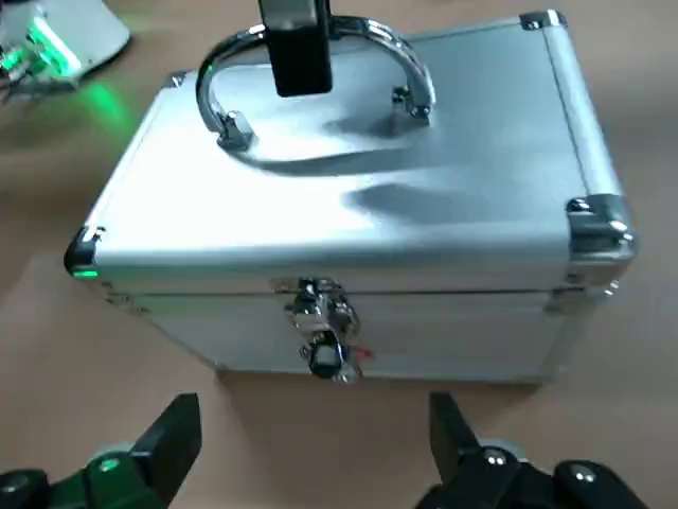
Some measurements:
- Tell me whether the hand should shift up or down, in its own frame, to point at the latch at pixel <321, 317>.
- Move the gripper up.
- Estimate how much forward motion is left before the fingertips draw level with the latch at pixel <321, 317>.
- About 3.3 centimeters, forward only.
